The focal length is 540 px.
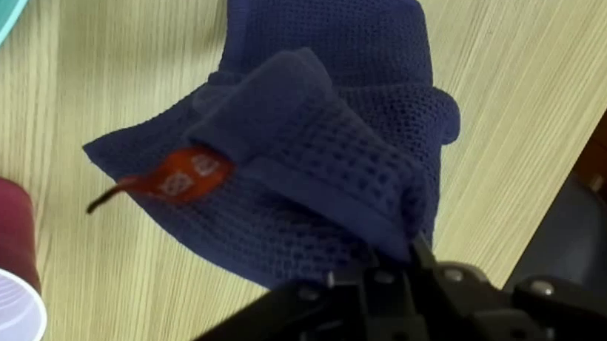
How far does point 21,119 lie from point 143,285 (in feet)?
0.611

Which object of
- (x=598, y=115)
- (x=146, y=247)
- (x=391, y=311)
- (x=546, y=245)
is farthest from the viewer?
(x=546, y=245)

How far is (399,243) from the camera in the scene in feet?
0.468

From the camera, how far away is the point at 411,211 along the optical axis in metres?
0.149

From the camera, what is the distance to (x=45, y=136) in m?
0.391

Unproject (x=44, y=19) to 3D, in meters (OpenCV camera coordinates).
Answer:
(-0.169, -0.098, 0.352)

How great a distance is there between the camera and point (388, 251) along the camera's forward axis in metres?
0.142

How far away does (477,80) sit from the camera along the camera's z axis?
1.580 ft

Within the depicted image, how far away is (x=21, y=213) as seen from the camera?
377mm

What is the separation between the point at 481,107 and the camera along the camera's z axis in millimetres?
499

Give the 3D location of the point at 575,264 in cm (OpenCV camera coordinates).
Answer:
(53.5, 18.6, 107.0)

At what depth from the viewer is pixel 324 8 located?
0.359m

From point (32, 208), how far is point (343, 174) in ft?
1.129

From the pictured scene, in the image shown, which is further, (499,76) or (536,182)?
(536,182)

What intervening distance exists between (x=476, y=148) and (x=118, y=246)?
34.2 centimetres

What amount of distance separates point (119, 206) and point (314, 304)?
35.5 cm

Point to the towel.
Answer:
(322, 109)

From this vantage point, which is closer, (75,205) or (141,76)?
(141,76)
